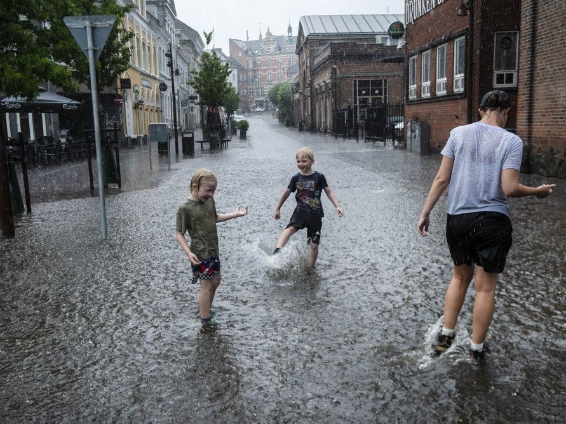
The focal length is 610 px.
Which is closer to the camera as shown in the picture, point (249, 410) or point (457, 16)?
point (249, 410)

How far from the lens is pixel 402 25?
92.0ft

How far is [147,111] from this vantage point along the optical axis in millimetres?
46411

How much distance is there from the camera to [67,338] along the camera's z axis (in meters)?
4.24

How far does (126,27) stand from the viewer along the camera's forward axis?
39.7m

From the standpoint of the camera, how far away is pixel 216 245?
4.53 m

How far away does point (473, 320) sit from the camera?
3.71 m

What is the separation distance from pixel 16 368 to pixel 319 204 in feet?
10.3

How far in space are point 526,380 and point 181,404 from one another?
1.90 metres

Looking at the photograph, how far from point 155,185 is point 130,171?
4.62 m

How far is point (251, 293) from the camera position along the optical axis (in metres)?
5.22

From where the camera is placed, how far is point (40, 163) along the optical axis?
2204cm

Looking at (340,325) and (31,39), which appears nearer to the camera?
(340,325)

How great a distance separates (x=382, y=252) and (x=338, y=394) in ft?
11.6

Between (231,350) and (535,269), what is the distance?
3.31 metres

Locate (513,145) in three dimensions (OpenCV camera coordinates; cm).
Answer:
(132, -38, 351)

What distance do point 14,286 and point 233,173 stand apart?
11.3 metres

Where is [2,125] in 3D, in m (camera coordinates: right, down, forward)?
(-3.59, -1.10, 7.83)

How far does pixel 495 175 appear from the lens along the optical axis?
3595 mm

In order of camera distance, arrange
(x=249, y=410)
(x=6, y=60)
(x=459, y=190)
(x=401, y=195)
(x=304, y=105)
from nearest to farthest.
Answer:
(x=249, y=410) → (x=459, y=190) → (x=401, y=195) → (x=6, y=60) → (x=304, y=105)

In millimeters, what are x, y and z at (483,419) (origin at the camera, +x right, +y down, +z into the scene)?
(989, 1025, 3026)

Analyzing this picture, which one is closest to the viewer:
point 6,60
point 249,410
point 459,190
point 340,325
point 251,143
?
point 249,410
